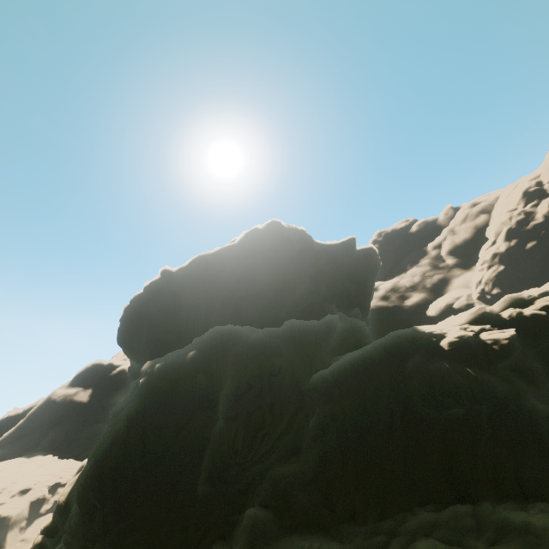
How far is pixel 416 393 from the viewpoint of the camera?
55.2 feet

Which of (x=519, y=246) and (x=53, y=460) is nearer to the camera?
(x=519, y=246)

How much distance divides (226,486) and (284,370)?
8.47m

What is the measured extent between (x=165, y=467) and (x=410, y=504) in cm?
1555

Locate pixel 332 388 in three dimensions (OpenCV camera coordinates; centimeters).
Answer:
(425, 833, 2012)

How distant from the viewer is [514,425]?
14.0m

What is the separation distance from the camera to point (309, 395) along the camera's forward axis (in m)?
21.7

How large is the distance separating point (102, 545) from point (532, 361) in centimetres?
2907

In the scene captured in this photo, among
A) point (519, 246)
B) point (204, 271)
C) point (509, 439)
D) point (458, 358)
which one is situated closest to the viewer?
point (509, 439)

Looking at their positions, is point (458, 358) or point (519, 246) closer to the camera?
point (458, 358)

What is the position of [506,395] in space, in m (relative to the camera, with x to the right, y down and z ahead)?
(12.65, 6.57, 14.96)

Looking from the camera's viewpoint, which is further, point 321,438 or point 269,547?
point 321,438

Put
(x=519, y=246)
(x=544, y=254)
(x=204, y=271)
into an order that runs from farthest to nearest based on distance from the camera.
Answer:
(x=519, y=246)
(x=544, y=254)
(x=204, y=271)

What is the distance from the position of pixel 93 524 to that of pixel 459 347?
26356 millimetres

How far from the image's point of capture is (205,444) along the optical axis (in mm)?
20078

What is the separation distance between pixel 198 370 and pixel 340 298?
3333 centimetres

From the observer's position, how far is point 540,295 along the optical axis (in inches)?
787

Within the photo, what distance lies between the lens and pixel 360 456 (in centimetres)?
1648

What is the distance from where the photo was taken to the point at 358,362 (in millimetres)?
19578

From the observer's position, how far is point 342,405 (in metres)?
18.6

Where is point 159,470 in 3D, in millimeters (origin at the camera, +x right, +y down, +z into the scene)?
(-7933, 13478, 18875)

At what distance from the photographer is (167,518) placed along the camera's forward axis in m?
18.6

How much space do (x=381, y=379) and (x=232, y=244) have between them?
107 ft
